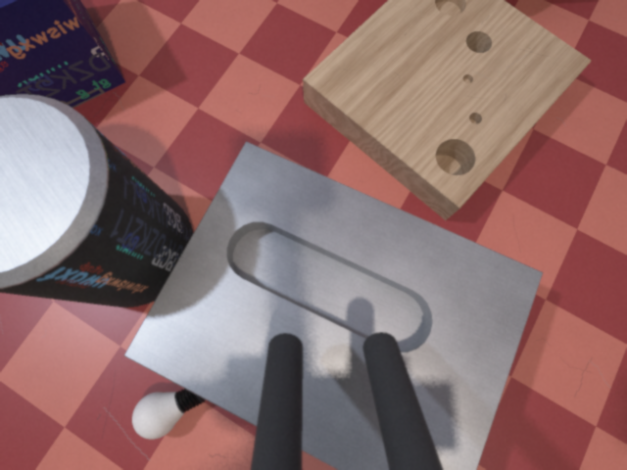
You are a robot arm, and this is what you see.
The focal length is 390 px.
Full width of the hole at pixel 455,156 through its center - 0.02m
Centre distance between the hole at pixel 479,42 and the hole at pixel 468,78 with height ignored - 0.03m
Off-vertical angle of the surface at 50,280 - 0 degrees
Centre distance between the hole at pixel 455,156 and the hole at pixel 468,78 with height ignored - 0.05m
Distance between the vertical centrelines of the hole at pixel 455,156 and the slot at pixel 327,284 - 0.11m
